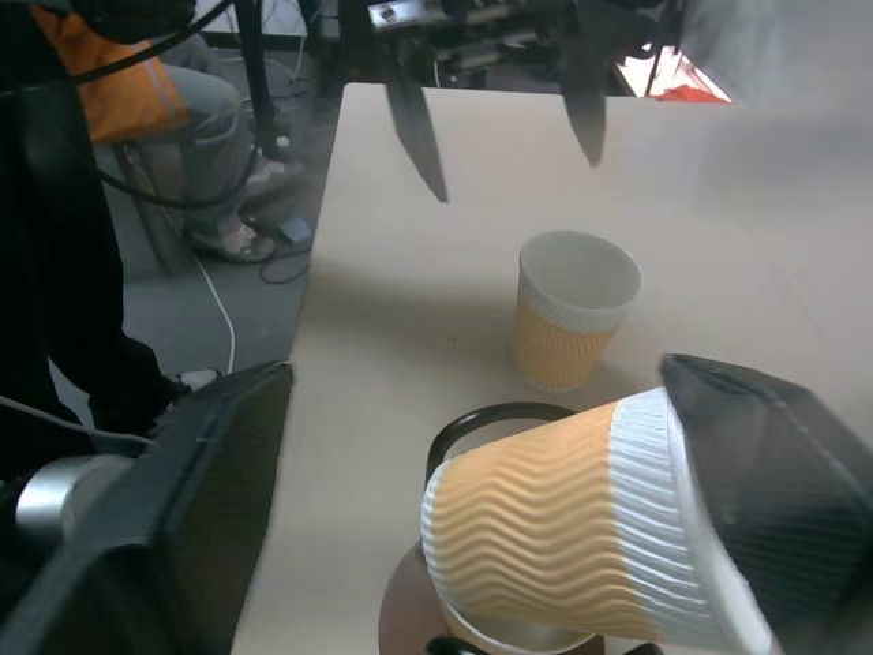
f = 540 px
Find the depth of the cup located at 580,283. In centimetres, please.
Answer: The depth is 33.3 cm.
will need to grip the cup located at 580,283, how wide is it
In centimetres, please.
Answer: My estimate is 5.9 cm.
